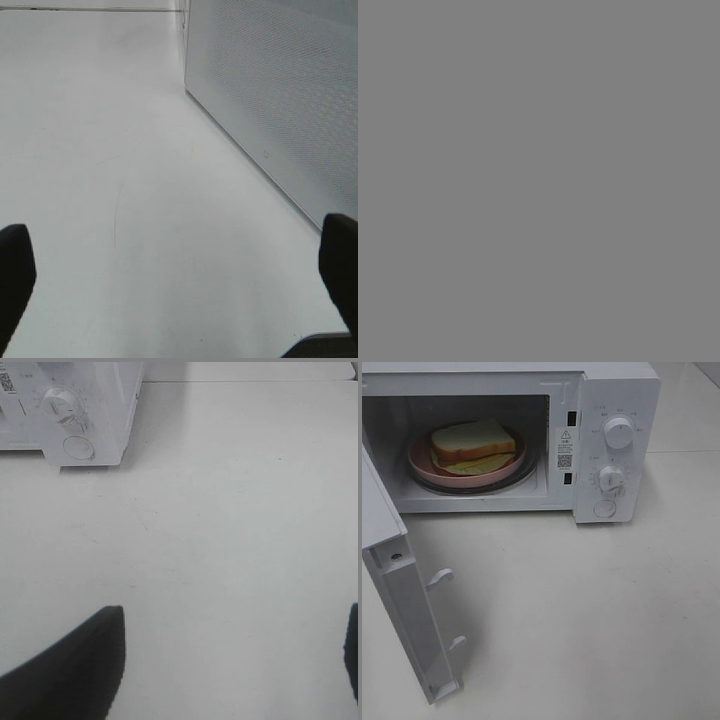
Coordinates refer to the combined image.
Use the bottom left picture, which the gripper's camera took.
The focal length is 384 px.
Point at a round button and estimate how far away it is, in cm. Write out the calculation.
Pixel: (79, 448)
Edges: (63, 448), (93, 448)
Span in pixels = 93 - 63 = 30 px
Real span ≈ 3.7 cm
Distance from the camera = focal length × real span / span in pixels = 384 × 3.7 / 30 = 47.4 cm
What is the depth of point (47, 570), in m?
0.422
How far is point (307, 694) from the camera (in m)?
0.340
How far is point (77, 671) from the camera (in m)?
0.086
